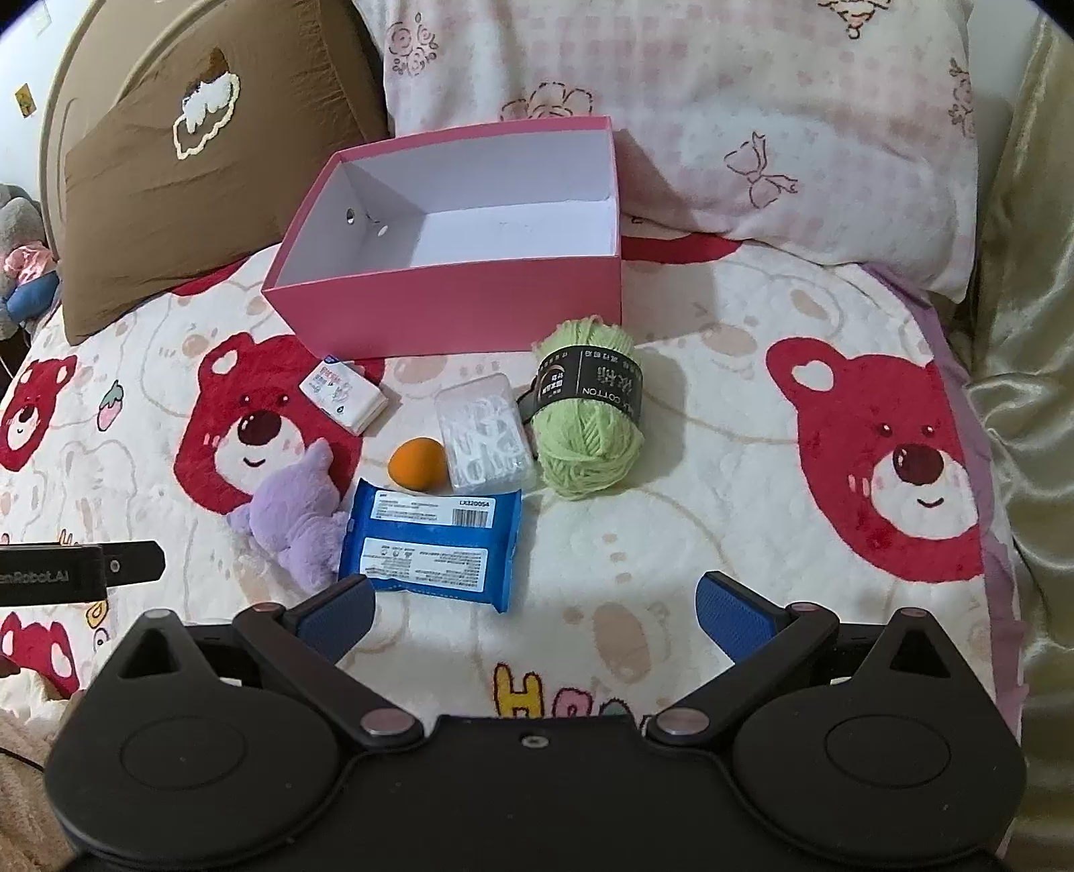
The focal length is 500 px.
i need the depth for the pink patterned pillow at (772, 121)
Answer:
13.2 in
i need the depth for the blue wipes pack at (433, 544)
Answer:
12.9 in
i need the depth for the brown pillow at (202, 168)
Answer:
17.0 in
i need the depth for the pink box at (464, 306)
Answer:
14.1 in
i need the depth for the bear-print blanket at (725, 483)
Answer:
13.2 in
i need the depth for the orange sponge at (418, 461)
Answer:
13.6 in
